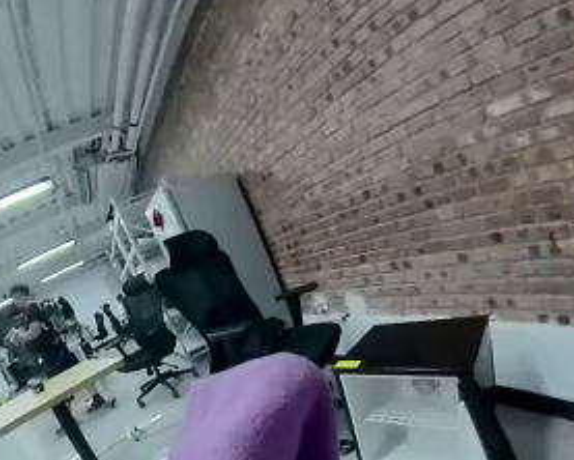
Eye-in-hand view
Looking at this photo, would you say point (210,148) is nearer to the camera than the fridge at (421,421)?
no
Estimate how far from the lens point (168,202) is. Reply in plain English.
The z-distance from the camera to point (168,202) is 1.88 m.
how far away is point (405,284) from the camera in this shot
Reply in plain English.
Point (405,284) sits 1.48 m from the camera.
